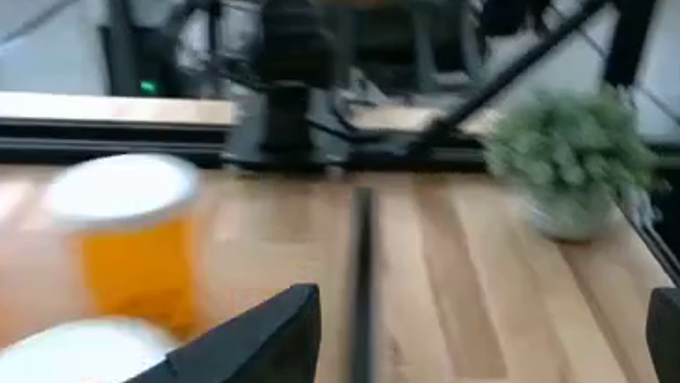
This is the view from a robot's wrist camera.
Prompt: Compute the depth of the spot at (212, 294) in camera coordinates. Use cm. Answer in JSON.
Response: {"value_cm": 28.0}

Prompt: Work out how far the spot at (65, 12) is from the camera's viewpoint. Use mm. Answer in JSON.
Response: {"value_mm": 3741}

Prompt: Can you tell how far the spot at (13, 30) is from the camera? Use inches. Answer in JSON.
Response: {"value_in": 130.7}

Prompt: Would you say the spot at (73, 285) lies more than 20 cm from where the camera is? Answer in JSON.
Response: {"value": true}

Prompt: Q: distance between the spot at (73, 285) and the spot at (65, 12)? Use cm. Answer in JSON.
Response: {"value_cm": 387.9}

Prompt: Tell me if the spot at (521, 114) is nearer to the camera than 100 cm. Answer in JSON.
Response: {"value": true}

